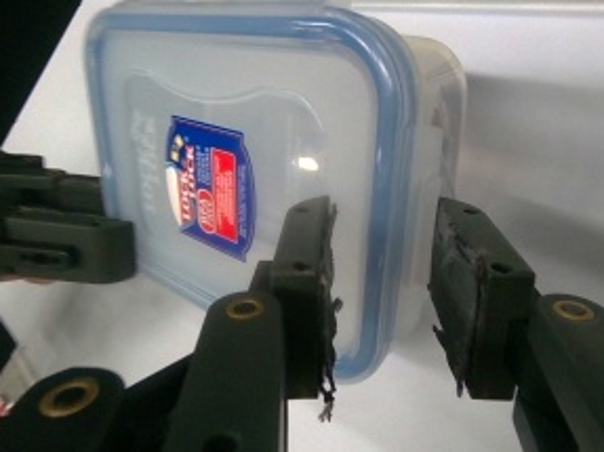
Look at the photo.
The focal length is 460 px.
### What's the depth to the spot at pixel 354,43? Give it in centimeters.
9.1 centimeters

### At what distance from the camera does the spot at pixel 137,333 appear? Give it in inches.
9.5 inches

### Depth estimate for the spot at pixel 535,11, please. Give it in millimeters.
156 millimeters

